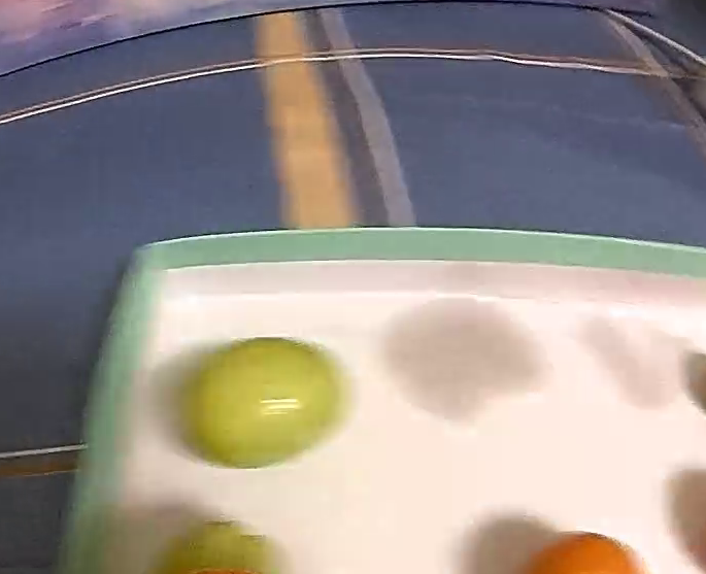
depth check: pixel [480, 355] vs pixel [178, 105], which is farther Pixel [178, 105]
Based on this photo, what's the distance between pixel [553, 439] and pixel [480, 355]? 1.5 inches
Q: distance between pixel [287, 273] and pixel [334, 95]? 5.0 inches
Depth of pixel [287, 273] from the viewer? 9.1 inches
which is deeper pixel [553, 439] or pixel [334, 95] Pixel [334, 95]
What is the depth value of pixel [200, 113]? 12.2 inches
